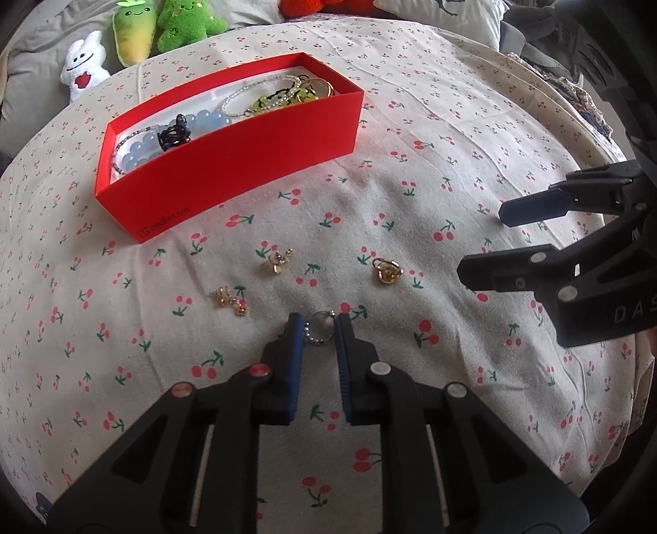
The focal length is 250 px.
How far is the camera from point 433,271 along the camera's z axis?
132 mm

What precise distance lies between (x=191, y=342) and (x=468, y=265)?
0.476 feet

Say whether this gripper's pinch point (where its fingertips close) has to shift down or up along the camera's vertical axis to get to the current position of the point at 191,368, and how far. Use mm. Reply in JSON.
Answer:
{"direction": "down", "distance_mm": 20}

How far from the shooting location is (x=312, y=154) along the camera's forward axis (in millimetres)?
166

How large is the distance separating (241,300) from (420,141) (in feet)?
0.614

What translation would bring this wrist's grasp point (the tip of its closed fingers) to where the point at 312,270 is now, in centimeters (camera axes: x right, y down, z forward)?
(-0.3, -2.9, 0.2)

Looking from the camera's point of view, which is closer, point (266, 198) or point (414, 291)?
point (414, 291)

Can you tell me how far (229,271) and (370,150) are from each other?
138mm

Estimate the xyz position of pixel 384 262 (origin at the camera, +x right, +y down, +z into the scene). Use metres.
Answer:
(0.037, 0.002, 0.136)

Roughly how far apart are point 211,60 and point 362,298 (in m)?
0.363

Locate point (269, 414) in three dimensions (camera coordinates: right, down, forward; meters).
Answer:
(-0.014, 0.044, 0.061)

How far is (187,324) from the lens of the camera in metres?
0.118

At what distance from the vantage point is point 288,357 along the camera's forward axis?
0.271 feet

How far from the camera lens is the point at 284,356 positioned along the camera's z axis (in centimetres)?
8.3

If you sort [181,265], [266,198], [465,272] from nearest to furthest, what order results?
[465,272]
[181,265]
[266,198]

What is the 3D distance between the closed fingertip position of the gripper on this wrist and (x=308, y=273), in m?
0.028

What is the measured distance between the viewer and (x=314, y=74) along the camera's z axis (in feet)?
0.560

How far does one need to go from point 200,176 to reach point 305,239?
7.4 centimetres

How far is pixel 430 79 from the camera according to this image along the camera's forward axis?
0.891 ft

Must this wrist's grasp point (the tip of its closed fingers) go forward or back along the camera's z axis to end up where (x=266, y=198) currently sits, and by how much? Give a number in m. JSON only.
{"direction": "forward", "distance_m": 0.026}

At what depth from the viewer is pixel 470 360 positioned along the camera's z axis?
0.331 ft

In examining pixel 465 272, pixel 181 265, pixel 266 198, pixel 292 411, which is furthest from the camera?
pixel 266 198

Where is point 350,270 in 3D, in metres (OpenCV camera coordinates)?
(0.017, 0.006, 0.134)

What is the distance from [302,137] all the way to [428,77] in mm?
284

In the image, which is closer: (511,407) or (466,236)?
(511,407)

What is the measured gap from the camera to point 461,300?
4.79 inches
